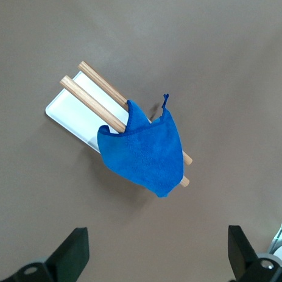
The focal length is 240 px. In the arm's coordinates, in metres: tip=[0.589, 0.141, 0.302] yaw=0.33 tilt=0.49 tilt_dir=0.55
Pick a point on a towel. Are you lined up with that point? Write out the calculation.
Towel: pixel (145, 152)
Where the gripper would land: (93, 178)
Offset right in the image ≈ 0.050 m
Offset up in the image ≈ 0.050 m
Image right, in the arm's axes = (cos(yaw), sin(yaw)) = (cos(0.33), sin(0.33)) = (0.946, 0.324)
Image up, in the arm's axes = (-sin(yaw), cos(yaw)) = (-0.324, 0.946)
Move = offset right * image right + offset up * image up = 0.050 * (0.946, 0.324) + 0.050 * (-0.324, 0.946) = (0.031, 0.064) m
New position = tip + move = (0.589, 0.141) + (0.031, 0.064) = (0.620, 0.205) m
Distance to move = sqrt(0.031^2 + 0.064^2) = 0.071 m
Lined up (within 0.02 m)? 0.071 >= 0.02, so no
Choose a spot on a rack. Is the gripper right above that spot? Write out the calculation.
Rack: pixel (68, 112)
Where the gripper would land: (93, 178)
Offset right in the image ≈ -0.042 m
Offset up in the image ≈ 0.121 m
Image right, in the arm's axes = (cos(yaw), sin(yaw)) = (cos(0.33), sin(0.33)) = (0.946, 0.324)
Image up, in the arm's axes = (-sin(yaw), cos(yaw)) = (-0.324, 0.946)
Move = offset right * image right + offset up * image up = -0.042 * (0.946, 0.324) + 0.121 * (-0.324, 0.946) = (-0.079, 0.101) m
New position = tip + move = (0.589, 0.141) + (-0.079, 0.101) = (0.510, 0.242) m
Distance to move = sqrt((-0.079)^2 + 0.101^2) = 0.128 m
Lined up (within 0.02 m)? 0.128 >= 0.02, so no
